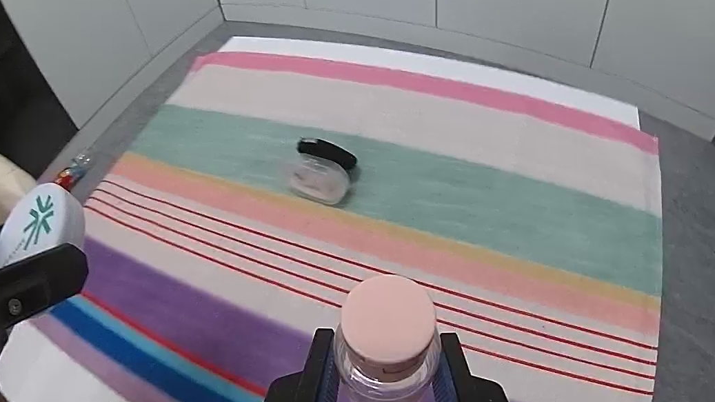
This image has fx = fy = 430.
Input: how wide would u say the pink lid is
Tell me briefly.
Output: In reality, the pink lid is 1.9 centimeters wide.
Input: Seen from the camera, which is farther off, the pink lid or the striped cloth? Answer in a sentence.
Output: Ranking the pink lid and the striped cloth by depth, the farther comes out as the striped cloth.
